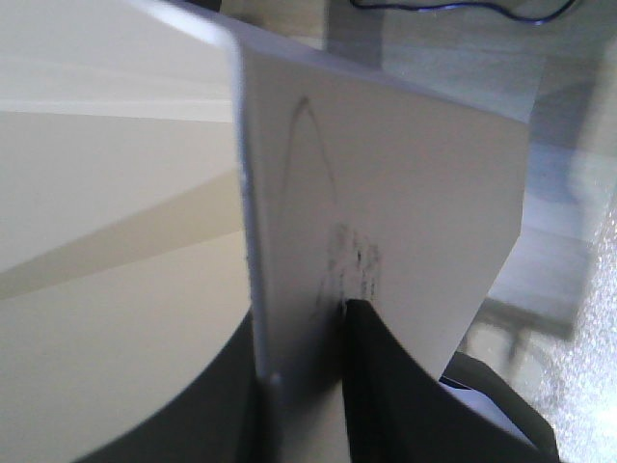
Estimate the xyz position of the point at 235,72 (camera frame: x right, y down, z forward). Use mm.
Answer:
(-14, -27, 89)

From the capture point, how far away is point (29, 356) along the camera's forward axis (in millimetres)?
291

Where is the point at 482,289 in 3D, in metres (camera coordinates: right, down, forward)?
(0.112, 0.048, 0.314)

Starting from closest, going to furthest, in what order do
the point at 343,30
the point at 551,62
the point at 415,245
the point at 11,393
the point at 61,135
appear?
1. the point at 415,245
2. the point at 11,393
3. the point at 61,135
4. the point at 551,62
5. the point at 343,30

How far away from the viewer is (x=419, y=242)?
173mm

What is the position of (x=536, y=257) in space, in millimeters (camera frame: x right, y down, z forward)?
(343, 61, 734)

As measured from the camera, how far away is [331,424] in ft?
0.454

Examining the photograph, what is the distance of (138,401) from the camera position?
10.85 inches

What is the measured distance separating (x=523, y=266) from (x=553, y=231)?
69 mm

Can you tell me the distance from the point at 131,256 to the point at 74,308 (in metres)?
0.066

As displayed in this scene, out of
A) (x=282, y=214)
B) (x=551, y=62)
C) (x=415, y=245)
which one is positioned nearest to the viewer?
(x=282, y=214)

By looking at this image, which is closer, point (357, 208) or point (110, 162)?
point (357, 208)

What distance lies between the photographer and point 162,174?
15.57 inches

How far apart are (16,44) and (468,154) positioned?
0.867ft

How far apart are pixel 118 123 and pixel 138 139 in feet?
0.065

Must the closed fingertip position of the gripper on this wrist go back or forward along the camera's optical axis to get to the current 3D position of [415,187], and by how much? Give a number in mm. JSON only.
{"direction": "forward", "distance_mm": 42}

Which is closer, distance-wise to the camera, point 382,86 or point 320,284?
point 320,284

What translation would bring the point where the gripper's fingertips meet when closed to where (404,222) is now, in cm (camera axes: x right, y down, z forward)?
(3.0, -2.8, 3.5)

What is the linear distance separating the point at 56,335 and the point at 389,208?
265 mm

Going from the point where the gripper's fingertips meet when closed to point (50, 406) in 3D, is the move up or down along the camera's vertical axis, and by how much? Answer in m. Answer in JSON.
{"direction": "down", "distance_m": 0.073}

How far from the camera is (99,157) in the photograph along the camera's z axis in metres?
0.354

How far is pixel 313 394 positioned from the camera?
101 millimetres

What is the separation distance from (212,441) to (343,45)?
3.058 ft

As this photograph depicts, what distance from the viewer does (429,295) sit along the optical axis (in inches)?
7.60

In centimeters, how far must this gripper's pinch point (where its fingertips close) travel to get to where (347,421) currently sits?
2.3

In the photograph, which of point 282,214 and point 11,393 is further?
point 11,393

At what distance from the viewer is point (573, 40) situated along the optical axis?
705mm
